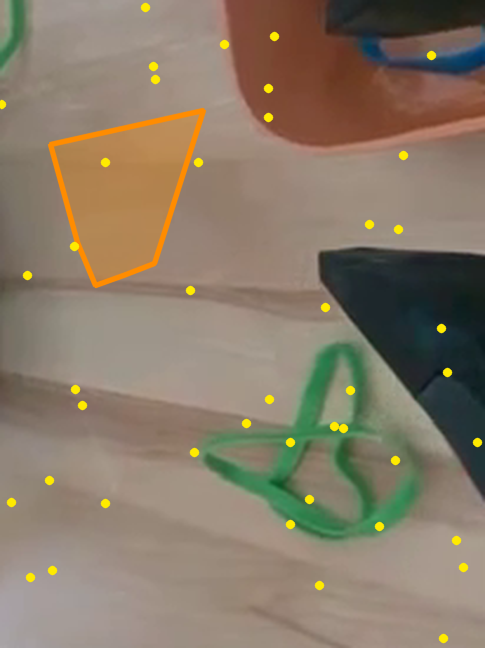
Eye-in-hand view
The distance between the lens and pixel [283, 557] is 11.2 inches.
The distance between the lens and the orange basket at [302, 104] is 8.0 inches.
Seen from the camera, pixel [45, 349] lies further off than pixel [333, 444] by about 3.5 inches.
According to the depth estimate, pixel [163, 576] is 12.8 inches from the camera.
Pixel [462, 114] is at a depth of 8.3 inches.
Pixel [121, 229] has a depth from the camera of 12.3 inches.
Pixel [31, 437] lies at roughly 14.4 inches from the camera.
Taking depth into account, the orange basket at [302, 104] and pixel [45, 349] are 7.8 inches apart.
